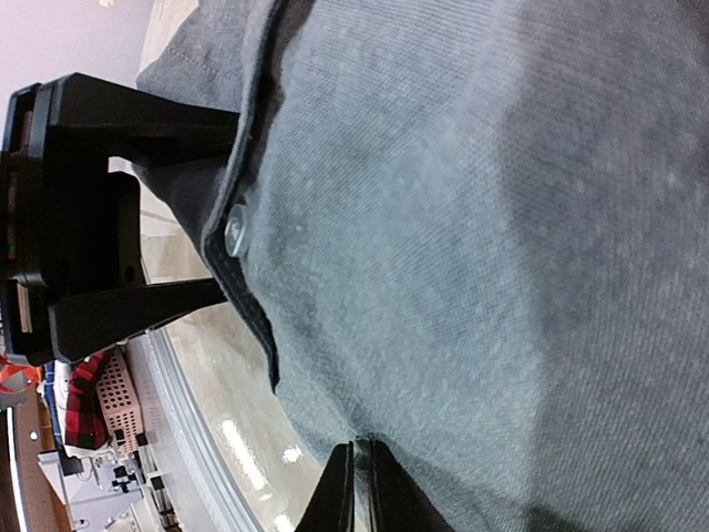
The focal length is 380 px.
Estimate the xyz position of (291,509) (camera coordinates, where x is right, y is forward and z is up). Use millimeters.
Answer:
(-33, 166, -126)

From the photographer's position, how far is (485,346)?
0.063 meters

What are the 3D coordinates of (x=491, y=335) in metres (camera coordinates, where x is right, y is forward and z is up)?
(0.023, 0.062, -0.012)

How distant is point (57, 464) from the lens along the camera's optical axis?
2.451 meters

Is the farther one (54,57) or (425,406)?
(54,57)

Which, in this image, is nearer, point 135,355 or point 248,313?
point 248,313

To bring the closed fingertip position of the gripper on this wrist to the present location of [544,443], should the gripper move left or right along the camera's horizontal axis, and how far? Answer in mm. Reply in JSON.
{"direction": "right", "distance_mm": 32}

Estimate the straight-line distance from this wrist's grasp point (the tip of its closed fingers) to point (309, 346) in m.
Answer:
0.035

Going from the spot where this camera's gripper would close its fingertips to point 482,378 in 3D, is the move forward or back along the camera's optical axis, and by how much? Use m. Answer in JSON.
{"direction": "back", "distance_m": 0.029}

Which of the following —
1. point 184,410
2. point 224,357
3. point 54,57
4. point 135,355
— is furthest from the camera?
point 135,355

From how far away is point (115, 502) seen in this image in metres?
2.749

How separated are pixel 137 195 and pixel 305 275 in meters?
0.105

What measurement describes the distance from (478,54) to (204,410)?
0.287 m

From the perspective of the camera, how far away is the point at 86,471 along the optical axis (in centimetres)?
263.7

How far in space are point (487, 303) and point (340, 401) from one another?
5.4 cm

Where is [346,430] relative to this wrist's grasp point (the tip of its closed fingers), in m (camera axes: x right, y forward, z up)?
(-0.004, 0.005, 0.007)

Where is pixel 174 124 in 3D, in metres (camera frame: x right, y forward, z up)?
(-0.058, 0.106, 0.045)

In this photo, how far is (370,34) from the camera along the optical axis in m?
0.073

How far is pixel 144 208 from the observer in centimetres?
39.0

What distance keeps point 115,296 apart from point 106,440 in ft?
2.414

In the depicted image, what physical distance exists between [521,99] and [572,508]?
0.237 feet

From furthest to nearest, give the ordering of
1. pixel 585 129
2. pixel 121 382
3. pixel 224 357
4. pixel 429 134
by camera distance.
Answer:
pixel 121 382 → pixel 224 357 → pixel 429 134 → pixel 585 129

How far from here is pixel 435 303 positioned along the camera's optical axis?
7.1 centimetres

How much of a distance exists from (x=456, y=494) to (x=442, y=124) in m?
0.077

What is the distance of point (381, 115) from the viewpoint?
7.5 centimetres

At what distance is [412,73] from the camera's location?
0.068 m

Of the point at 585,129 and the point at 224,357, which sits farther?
the point at 224,357
